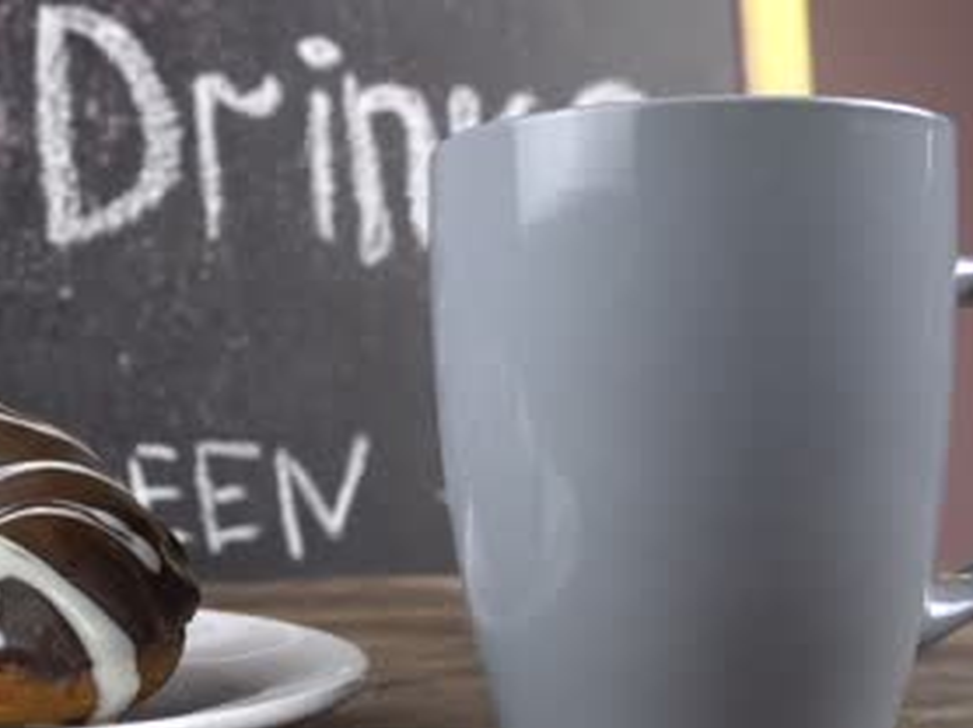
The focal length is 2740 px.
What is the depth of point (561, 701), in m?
0.42
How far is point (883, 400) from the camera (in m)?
0.41
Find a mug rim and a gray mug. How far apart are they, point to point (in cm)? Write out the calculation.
Mug rim: pixel (712, 103), depth ≈ 39.7 cm
Gray mug: pixel (726, 435), depth ≈ 39.9 cm
Offset across the image ≈ 4.8 cm
Depth offset = 39.9 - 39.7 = 0.2 cm
Total distance = √(offset across the image² + depth offset²) = √(4.8² + 0.2²) = 4.8 cm
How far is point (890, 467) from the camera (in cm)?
40.7
